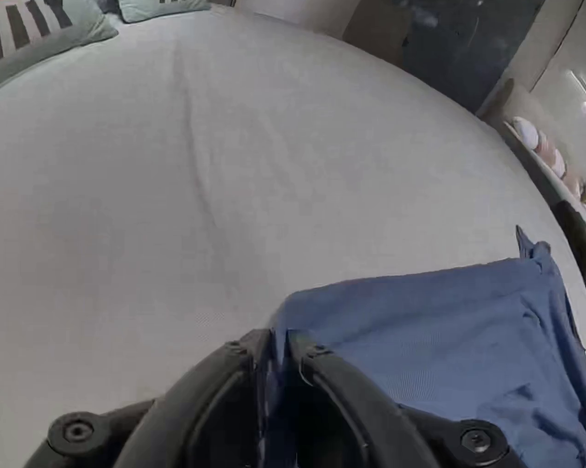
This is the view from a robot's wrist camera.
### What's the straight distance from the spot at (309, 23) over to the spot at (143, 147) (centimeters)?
The distance is about 255.2 cm.

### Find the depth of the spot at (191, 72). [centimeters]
The spot at (191, 72) sits about 33.3 cm away.

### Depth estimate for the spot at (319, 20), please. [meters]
About 1.887 m.

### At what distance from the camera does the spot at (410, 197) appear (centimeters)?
I'd estimate 30.4 cm.

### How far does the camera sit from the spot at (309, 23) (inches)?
I'd estimate 75.5 in.

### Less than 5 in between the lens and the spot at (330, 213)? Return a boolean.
False

